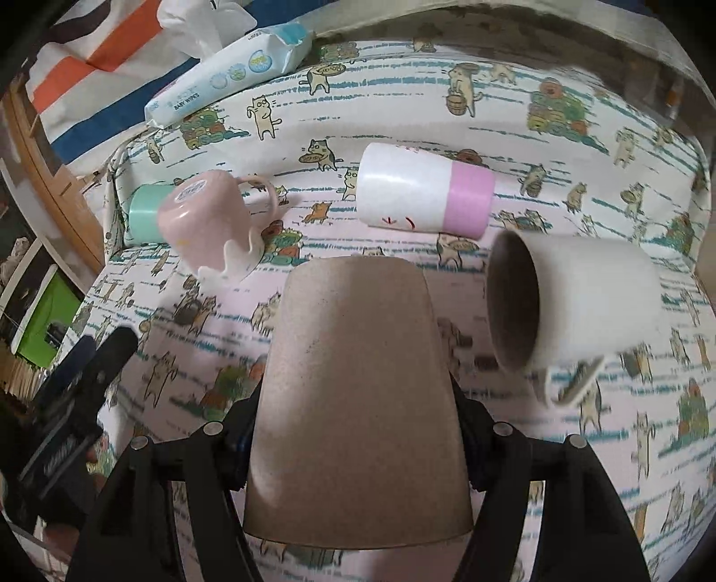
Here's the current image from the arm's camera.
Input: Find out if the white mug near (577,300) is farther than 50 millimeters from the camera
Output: Yes
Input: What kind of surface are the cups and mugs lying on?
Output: They are lying on a pale fabric printed with cartoon cats and blue-green lines.
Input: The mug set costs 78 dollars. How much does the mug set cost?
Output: 78 dollars
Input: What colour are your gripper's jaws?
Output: Your gripper's jaws are black.
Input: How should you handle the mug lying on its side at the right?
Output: Grip it gently but firmly.
